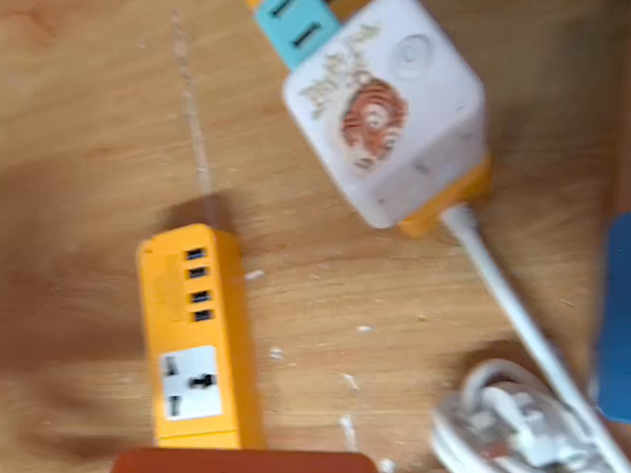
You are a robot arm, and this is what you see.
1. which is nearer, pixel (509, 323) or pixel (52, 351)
Pixel (509, 323)
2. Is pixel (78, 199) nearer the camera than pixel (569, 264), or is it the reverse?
Pixel (569, 264)
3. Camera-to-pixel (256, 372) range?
Around 30.2cm
